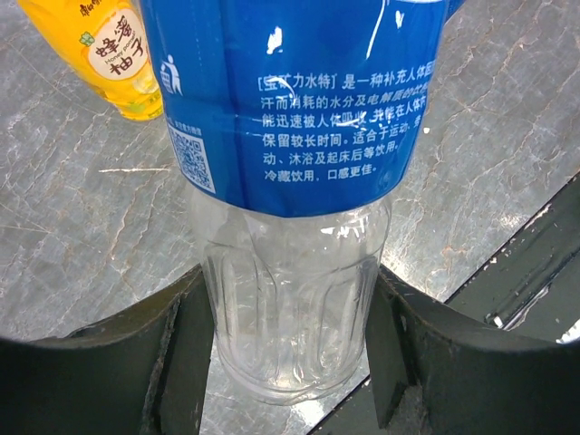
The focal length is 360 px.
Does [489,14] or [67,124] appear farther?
[489,14]

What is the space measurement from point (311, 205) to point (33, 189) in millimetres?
372

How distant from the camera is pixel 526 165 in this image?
15.58 inches

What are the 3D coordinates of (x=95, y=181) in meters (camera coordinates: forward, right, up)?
(0.349, -0.198, 0.036)

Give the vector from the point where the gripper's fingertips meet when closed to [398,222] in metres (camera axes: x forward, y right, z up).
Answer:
(0.227, 0.111, 0.015)

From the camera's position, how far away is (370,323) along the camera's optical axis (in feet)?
0.421

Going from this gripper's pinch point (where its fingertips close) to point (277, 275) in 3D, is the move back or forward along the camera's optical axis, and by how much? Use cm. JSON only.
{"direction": "back", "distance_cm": 4.5}

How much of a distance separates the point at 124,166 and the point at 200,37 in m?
0.331

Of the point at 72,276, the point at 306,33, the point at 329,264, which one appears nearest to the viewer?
the point at 306,33

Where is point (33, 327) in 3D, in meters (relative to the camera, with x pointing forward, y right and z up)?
(0.333, -0.248, -0.104)

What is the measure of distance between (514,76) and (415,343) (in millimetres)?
435

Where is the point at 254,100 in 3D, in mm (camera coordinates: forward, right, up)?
(64, -7, 21)

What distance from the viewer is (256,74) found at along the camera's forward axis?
0.062 metres

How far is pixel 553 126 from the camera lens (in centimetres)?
40.3

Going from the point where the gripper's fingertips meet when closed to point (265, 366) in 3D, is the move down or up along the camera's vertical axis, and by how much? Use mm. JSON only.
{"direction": "down", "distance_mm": 37}

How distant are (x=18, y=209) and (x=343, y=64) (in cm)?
39.3

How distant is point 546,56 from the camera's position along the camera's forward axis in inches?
16.09

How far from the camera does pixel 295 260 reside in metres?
0.100

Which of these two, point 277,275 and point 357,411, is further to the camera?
point 357,411

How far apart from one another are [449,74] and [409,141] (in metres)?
0.375

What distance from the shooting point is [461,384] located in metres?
0.060

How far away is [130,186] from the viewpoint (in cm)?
35.2

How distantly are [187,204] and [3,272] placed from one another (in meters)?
0.183

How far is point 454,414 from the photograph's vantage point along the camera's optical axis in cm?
6.6

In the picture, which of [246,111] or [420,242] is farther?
[420,242]

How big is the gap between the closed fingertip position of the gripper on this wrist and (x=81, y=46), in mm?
205

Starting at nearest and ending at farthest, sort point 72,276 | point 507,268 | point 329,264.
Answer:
1. point 329,264
2. point 72,276
3. point 507,268
